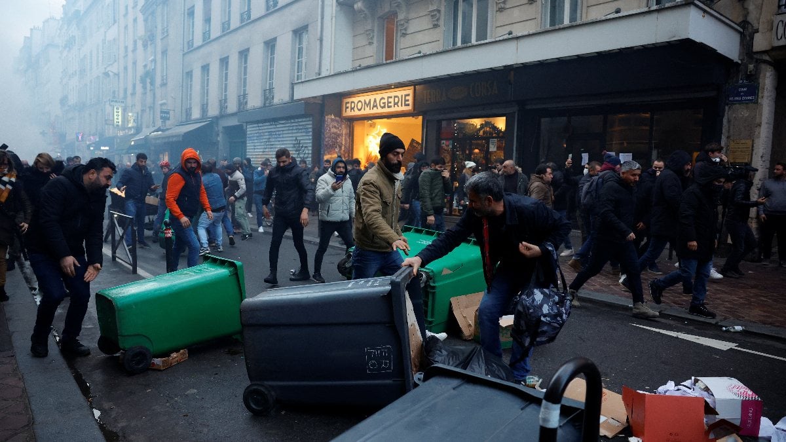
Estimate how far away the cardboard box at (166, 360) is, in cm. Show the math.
Edge pixels: (149, 367), (188, 354)
Real size ≈ 32.9 cm
Size in pixels = sqrt((188 - 149)^2 + (367 - 354)^2) = 41 px
Focal length ≈ 540 px
Depth = focal length * real size / size in pixels = 540 * 32.9 / 41 = 433.3 cm
